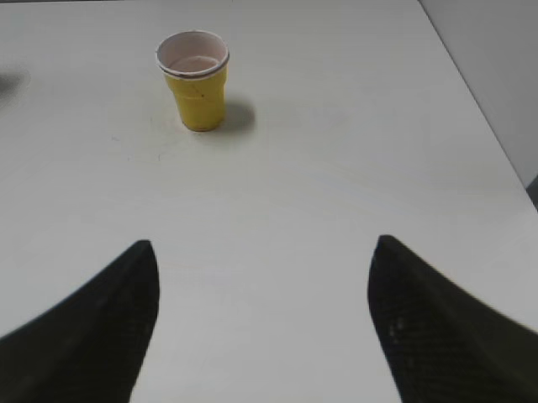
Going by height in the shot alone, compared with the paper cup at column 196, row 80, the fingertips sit lower.
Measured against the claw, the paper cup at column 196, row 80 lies left.
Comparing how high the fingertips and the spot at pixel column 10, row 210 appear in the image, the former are lower.
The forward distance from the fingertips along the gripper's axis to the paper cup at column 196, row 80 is 11.4 in.
